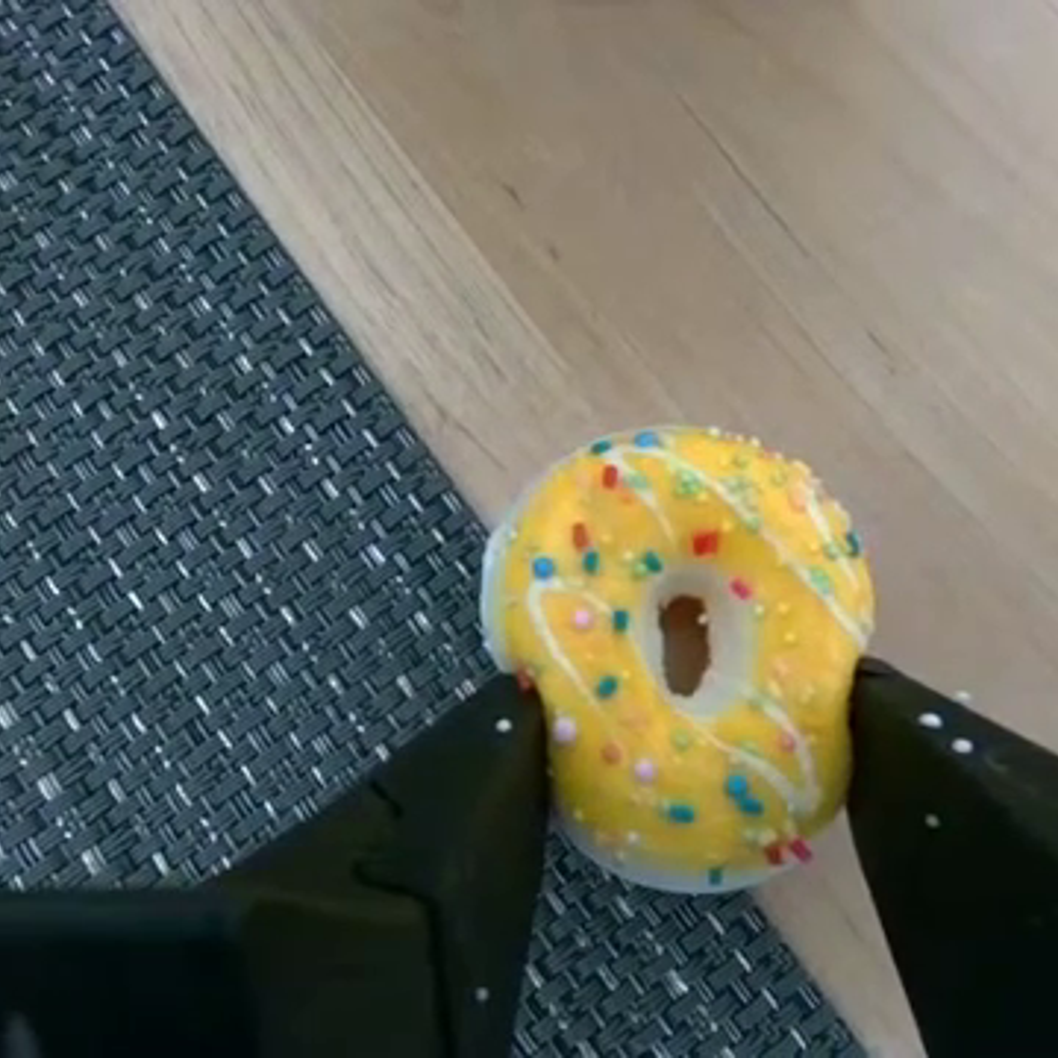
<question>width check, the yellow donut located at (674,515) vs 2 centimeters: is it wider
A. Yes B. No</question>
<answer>A.</answer>
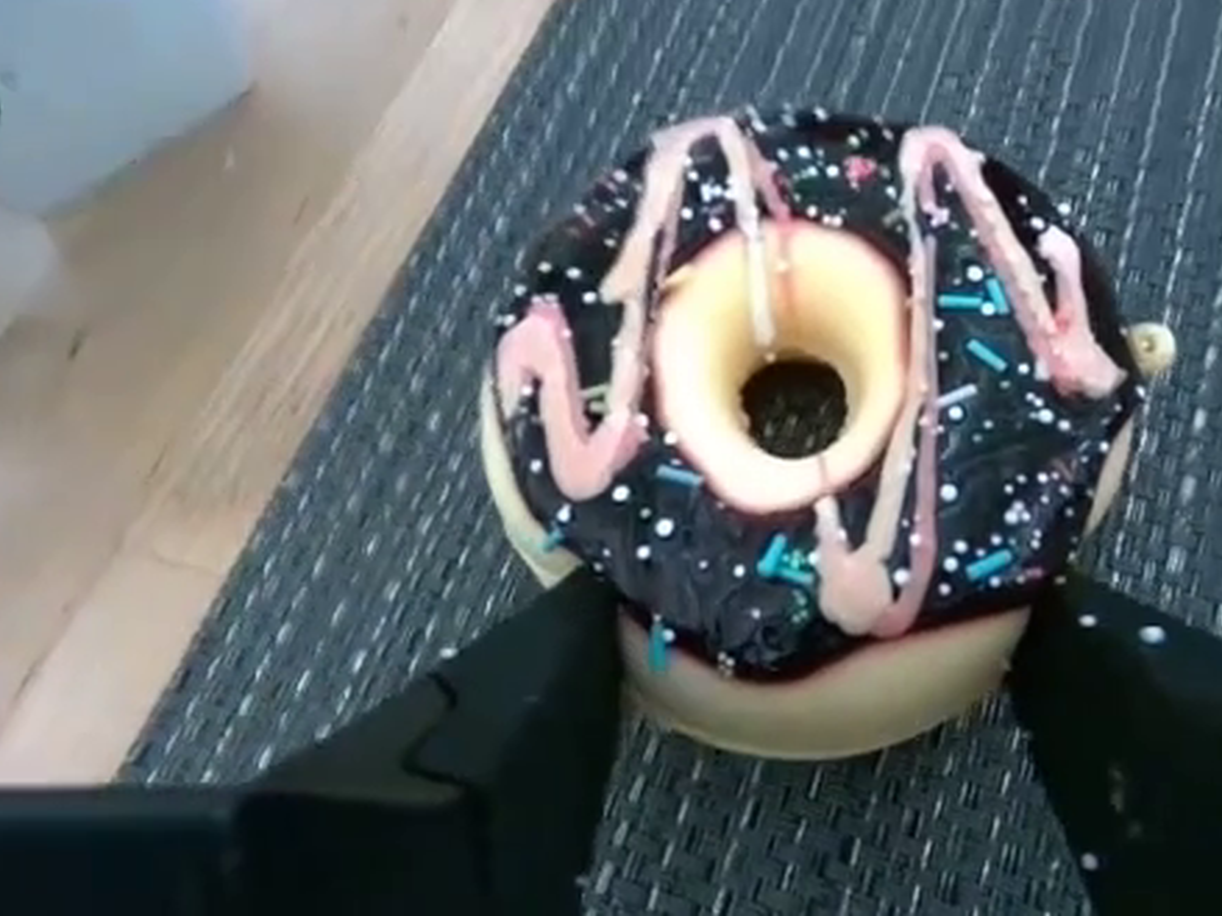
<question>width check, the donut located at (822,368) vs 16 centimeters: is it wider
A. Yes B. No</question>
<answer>B.</answer>
